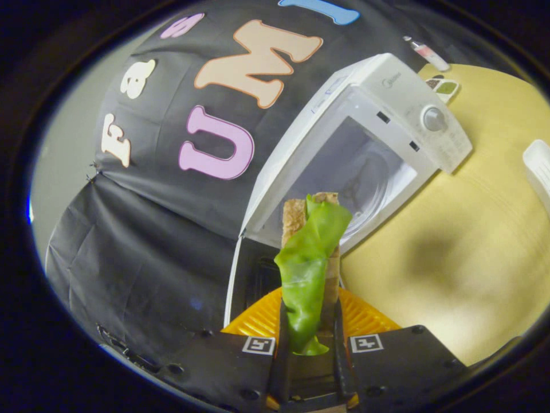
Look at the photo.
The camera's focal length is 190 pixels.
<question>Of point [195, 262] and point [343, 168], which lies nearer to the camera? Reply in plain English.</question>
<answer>Going with point [343, 168].</answer>
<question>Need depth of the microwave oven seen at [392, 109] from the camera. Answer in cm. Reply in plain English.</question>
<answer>Around 16.0 cm.</answer>
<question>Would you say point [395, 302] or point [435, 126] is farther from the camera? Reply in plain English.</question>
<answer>Point [395, 302], it's more distant.</answer>
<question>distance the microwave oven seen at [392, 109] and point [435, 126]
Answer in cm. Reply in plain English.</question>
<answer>They're about 7.2 cm apart.</answer>
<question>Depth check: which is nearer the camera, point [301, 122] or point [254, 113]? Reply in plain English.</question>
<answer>Point [301, 122], it seems.</answer>
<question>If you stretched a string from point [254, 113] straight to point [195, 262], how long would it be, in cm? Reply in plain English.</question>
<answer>Looks like 78.8 cm.</answer>
